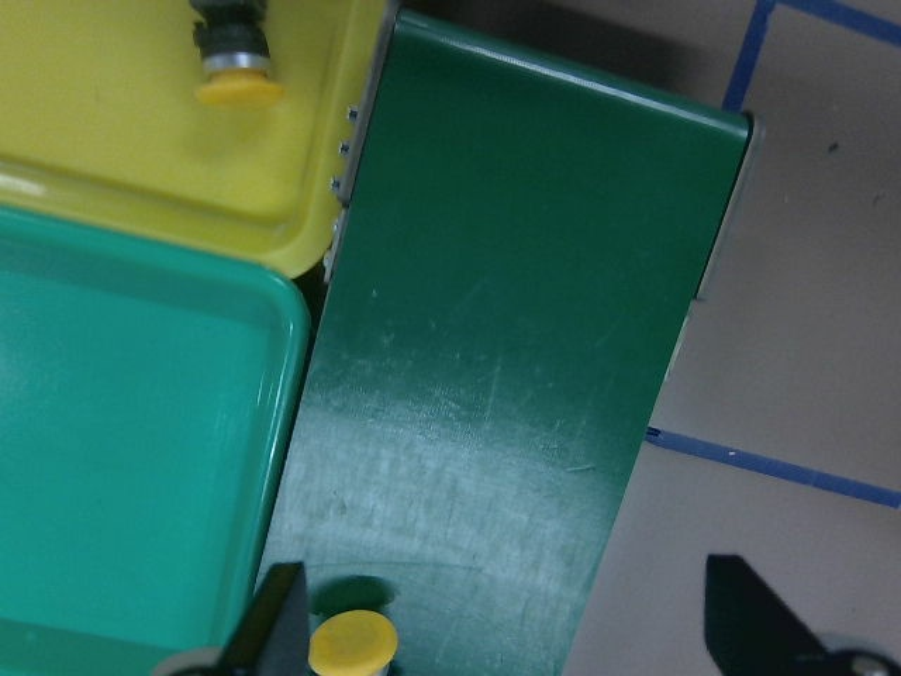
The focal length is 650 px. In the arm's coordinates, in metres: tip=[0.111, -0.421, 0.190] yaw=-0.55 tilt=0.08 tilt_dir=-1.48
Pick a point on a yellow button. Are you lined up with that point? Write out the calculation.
Yellow button: at (242, 85)
Spot straight below the gripper: (467, 426)
Error right in the image ~ -0.093 m
Error up in the image ~ 0.148 m
Image right, in the arm's axes = (cos(yaw), sin(yaw)) = (cos(-0.55), sin(-0.55)) = (0.853, -0.523)
Image up, in the arm's axes = (-sin(yaw), cos(yaw)) = (0.523, 0.853)
Move = error right * image right + error up * image up = -0.093 * (0.853, -0.523) + 0.148 * (0.523, 0.853) = (-0.002, 0.175) m
Goal = tip + move = (0.111, -0.421) + (-0.002, 0.175) = (0.109, -0.246) m
Length of the move = sqrt((-0.002)**2 + 0.175**2) = 0.175 m
Lined up (within 0.02 m)? 0.175 >= 0.02, so no
